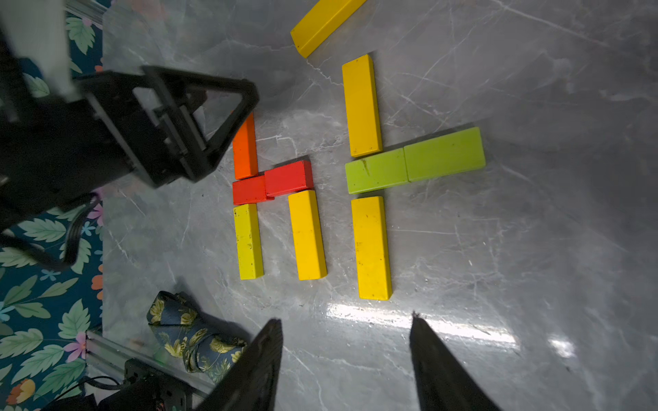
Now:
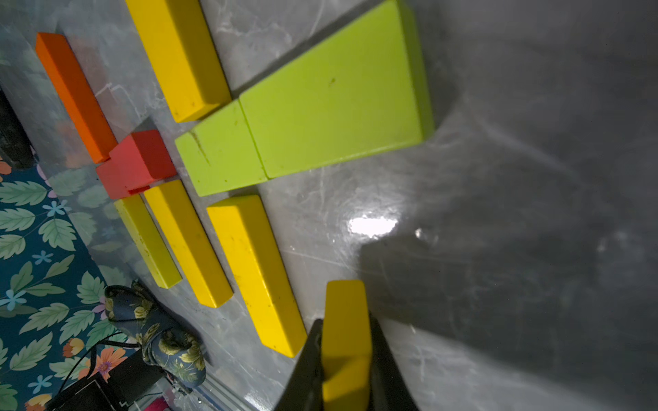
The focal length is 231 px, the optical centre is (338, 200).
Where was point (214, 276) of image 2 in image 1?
[321, 256]
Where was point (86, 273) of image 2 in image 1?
[79, 302]
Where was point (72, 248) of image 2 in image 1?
[80, 270]
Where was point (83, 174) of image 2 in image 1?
[181, 192]
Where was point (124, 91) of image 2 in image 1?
[291, 141]
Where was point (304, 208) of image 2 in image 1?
[413, 202]
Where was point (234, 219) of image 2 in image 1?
[374, 203]
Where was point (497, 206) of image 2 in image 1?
[507, 193]
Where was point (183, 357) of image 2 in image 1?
[235, 355]
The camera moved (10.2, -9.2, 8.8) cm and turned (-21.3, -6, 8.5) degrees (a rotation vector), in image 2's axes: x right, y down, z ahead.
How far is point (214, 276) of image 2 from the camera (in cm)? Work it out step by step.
Same point in image 1: (321, 256)
Lens distortion: small
Without the rotation = (321, 256) rotated by (21.3, 6, -8.5) degrees = (347, 169)
Parallax in x = 347 - 214 = 133 px
Pixels from centre = 347 - 338 = 9 px
Depth = (focal length * move right - pixels from centre * move ahead) / parallax = (231 * 10.2 - 9 * 8.8) / 133 = (2356.2 - 79.2) / 133 = 2277 / 133 = 17.1 cm
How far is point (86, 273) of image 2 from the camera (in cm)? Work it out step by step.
Same point in image 1: (79, 302)
Lens distortion: small, but non-square pixels can throw off triangulation
Depth by eye ≈ 57.5 cm
